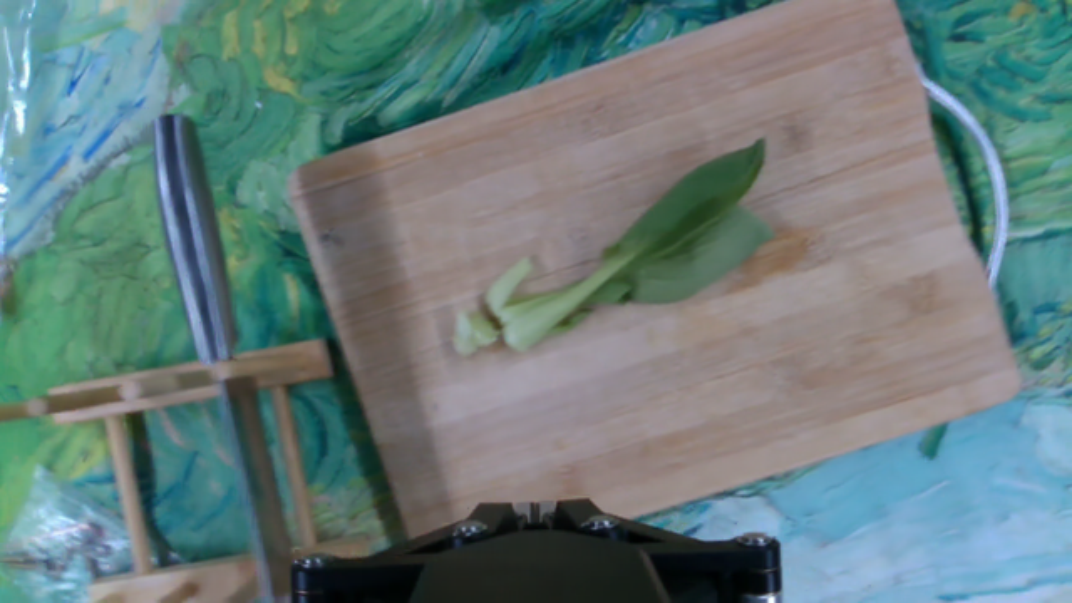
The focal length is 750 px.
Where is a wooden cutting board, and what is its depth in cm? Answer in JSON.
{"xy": [840, 349], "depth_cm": 40.4}
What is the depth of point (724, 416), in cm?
40.7
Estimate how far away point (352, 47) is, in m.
0.43
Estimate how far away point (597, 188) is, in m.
0.41
